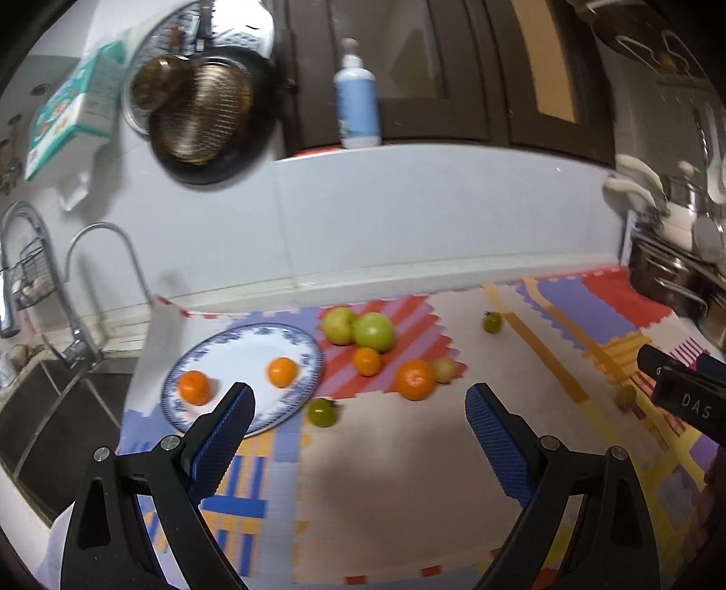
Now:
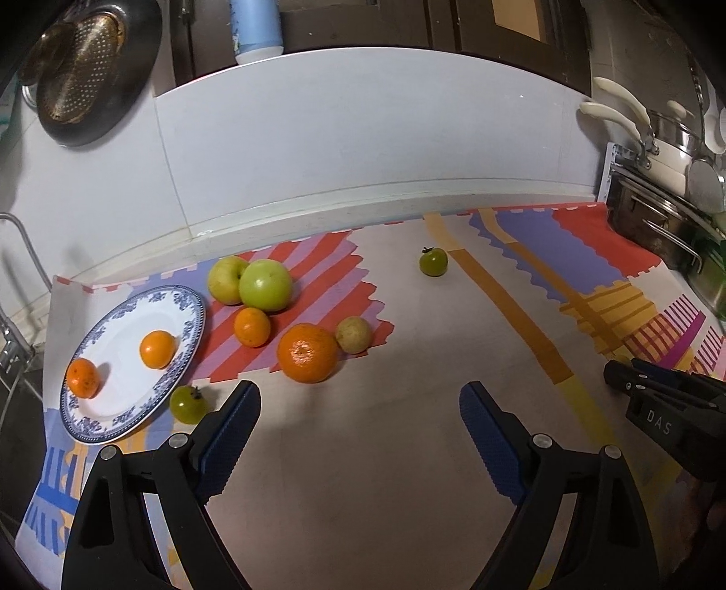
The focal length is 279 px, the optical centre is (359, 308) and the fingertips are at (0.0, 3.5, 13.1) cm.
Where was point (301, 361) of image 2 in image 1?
[415, 384]
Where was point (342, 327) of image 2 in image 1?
[438, 363]
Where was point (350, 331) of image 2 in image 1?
[444, 365]
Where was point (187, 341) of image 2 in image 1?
[308, 368]
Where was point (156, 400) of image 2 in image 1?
[286, 409]
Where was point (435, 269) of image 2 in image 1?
[494, 328]
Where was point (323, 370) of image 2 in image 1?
[427, 390]
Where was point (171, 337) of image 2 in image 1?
[294, 364]
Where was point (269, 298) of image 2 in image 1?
[381, 341]
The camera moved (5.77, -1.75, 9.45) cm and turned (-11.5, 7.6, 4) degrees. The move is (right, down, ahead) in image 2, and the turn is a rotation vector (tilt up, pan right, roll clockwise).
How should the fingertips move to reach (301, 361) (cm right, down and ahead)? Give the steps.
Same point in image 1: (415, 384)
Lens distortion: small
Without the rotation = (415, 384) rotated by (11.5, -7.6, -4) degrees = (379, 323)
Parallax in x = 379 - 301 = 78 px
Pixels from centre = 379 - 359 = 20 px
Depth = (focal length × move right - pixels from centre × move ahead) / parallax = (279 × 5.77 - 20 × 9.45) / 78 = (1609.83 - 189) / 78 = 1420.83 / 78 = 18.2 cm
Right of the camera = (x - centre x) × depth / focal length = (301 - 359) × 18.2 / 279 = -3.8 cm
Down from the camera = (y - centre y) × depth / focal length = (361 - 308) × 18.2 / 279 = 3.5 cm
Offset = (right, down, depth) - fingertips = (-3.8, 3.5, 18.2) - (0.0, 3.5, 13.1) = (-3.8, 0.0, 5.1) cm
Between the fingers? no
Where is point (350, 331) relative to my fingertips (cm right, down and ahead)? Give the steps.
Same point in image 1: (444, 365)
Lens distortion: too large to triangulate
Estimated depth ≈ 19.3 cm
Right of the camera = (x - centre x) × depth / focal length = (350 - 359) × 19.3 / 279 = -0.6 cm
Down from the camera = (y - centre y) × depth / focal length = (331 - 308) × 19.3 / 279 = 1.6 cm
Offset = (right, down, depth) - fingertips = (-0.6, 1.6, 19.3) - (0.0, 3.5, 13.1) = (-0.6, -1.9, 6.2) cm
Between the fingers? no
